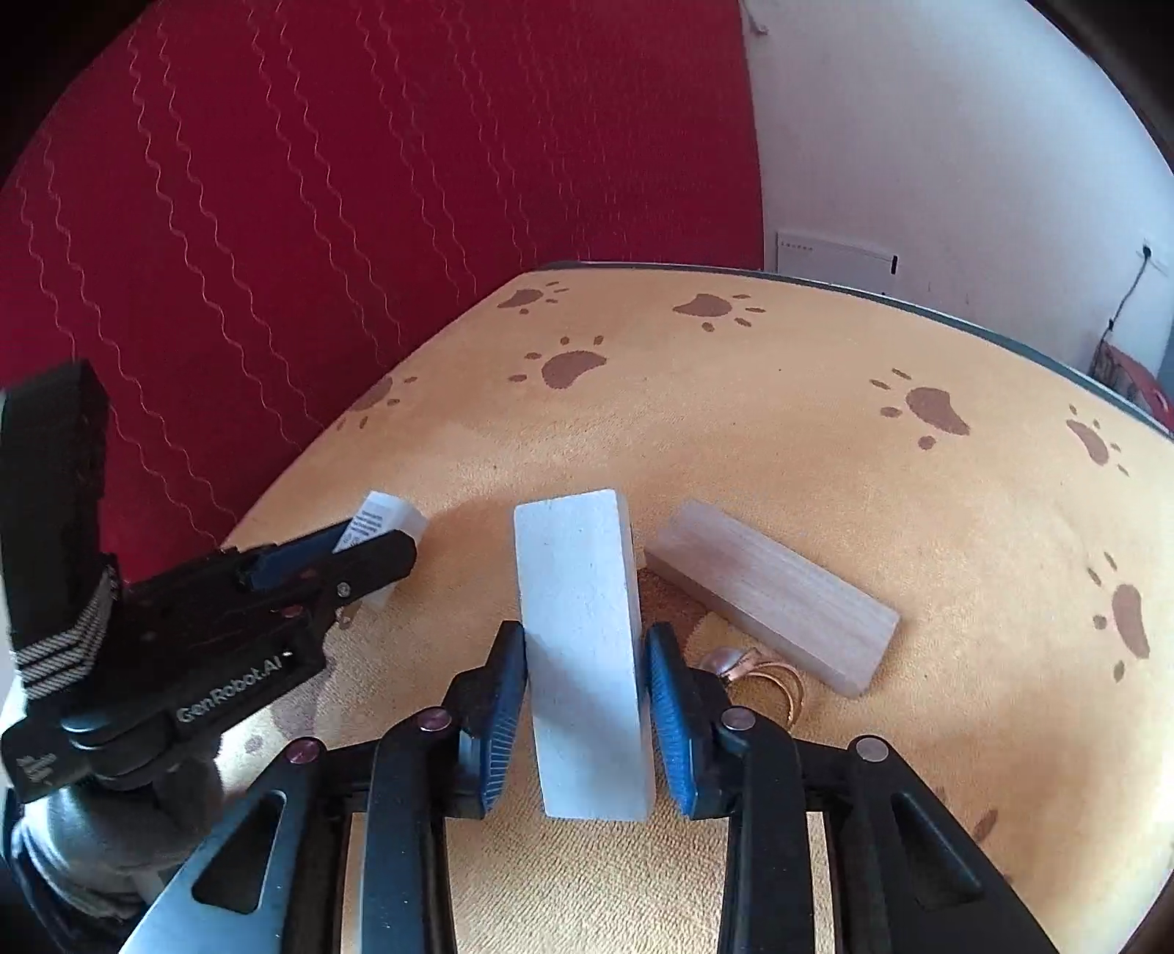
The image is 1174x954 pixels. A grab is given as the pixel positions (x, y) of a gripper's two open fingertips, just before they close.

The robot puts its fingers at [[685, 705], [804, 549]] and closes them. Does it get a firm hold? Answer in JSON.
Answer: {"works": true}

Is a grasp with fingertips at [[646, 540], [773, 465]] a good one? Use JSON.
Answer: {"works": false, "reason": "slips"}

